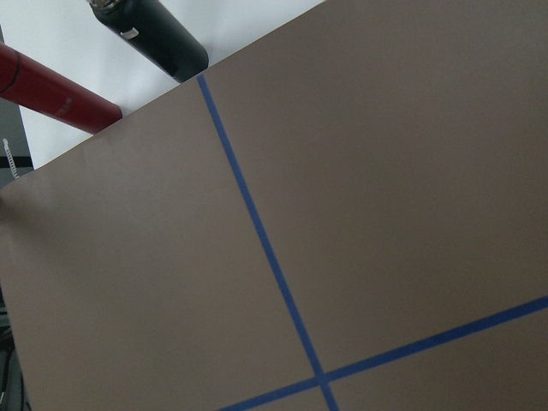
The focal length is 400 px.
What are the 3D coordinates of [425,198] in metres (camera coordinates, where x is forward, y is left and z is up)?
(0.407, -0.154, 0.010)

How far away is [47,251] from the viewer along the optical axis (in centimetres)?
54.6

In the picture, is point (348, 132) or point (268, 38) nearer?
point (348, 132)

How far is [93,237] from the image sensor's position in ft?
1.722

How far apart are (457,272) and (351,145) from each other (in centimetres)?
16.9

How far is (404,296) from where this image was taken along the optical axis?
402 millimetres

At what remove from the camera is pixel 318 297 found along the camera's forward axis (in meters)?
0.428

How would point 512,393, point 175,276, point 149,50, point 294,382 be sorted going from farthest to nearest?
point 149,50
point 175,276
point 294,382
point 512,393

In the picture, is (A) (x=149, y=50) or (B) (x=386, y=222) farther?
(A) (x=149, y=50)

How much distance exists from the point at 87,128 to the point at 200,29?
9.43 inches

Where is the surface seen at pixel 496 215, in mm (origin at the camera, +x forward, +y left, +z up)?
(386, -215, -7)

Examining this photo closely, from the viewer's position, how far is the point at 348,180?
43.4 cm

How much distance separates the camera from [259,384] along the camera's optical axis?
1.429 ft

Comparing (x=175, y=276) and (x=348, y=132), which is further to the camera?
(x=175, y=276)

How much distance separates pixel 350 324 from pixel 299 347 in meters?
0.061

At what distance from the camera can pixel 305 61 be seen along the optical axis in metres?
0.466

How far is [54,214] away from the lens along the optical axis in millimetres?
550

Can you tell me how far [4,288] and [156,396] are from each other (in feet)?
0.913

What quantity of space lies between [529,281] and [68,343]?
0.537 metres

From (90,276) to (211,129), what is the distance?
248mm

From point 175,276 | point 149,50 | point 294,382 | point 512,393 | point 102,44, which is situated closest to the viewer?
point 512,393

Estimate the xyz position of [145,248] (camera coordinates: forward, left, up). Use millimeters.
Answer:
(499, 162, -51)

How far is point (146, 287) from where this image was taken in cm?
49.2
